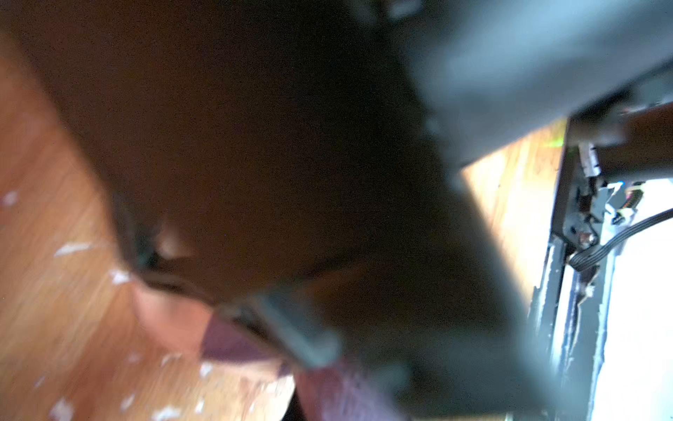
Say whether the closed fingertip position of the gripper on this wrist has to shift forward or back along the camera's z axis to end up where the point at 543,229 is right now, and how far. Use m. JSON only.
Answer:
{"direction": "forward", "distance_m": 0.113}

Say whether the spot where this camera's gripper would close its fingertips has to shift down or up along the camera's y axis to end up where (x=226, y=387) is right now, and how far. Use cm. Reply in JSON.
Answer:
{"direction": "down", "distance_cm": 2.9}

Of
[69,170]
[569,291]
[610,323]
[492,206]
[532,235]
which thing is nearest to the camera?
[69,170]

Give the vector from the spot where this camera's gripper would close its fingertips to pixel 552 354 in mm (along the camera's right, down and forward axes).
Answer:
(192, 78, 120)

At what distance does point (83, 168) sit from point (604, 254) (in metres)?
0.410

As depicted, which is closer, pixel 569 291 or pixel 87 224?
pixel 87 224

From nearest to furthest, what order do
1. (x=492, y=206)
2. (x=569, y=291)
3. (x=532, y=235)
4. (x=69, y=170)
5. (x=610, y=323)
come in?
(x=69, y=170) → (x=492, y=206) → (x=532, y=235) → (x=569, y=291) → (x=610, y=323)

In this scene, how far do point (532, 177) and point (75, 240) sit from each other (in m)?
0.287

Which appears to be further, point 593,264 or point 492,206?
point 593,264

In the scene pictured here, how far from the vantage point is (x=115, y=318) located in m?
0.094

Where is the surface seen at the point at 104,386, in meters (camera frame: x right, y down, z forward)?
(-0.093, 0.067, 0.093)

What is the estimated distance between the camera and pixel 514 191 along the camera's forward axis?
0.627 ft

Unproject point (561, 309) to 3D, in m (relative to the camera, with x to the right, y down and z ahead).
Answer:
(0.202, 0.092, 0.218)

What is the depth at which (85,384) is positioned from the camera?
91mm

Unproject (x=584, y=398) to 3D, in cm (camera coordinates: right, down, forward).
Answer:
(23.6, 17.8, 23.0)

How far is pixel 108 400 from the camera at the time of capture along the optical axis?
0.306ft

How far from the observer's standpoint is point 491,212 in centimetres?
17.9

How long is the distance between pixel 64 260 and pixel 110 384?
0.049m

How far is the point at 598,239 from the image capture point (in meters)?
0.245

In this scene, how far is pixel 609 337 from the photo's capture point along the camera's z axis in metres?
0.250

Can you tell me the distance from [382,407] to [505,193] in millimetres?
185

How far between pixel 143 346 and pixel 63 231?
5.2cm

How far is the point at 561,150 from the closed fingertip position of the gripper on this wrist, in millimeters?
258

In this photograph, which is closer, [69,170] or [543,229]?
[69,170]

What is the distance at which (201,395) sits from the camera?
105mm

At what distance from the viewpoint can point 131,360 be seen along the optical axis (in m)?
0.096
